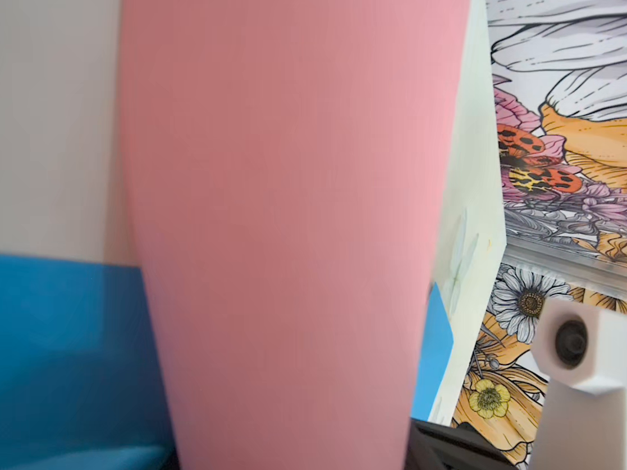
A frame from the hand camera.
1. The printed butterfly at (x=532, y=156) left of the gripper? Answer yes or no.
no
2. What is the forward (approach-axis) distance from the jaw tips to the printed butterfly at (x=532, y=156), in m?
0.309
